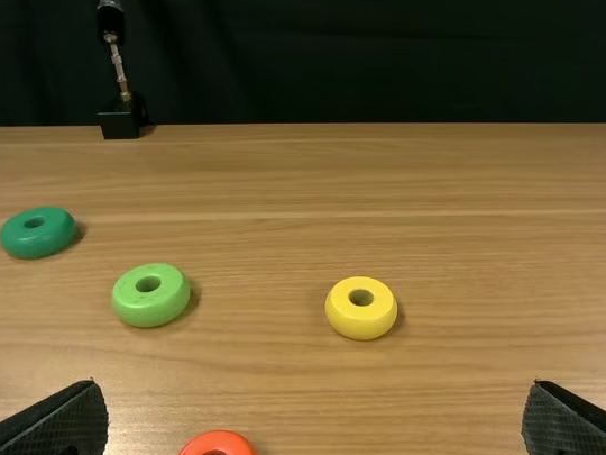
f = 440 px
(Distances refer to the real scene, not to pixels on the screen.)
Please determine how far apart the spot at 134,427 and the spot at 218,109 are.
22.5 inches.
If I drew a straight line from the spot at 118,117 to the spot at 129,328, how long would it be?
13.9 inches.
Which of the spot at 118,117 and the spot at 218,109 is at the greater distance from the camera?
The spot at 218,109.
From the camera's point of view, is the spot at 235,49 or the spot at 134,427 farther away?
The spot at 235,49.
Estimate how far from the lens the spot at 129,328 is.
11.9 inches.
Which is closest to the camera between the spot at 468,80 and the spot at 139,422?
The spot at 139,422.
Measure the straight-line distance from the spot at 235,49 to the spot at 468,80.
14.1 inches.
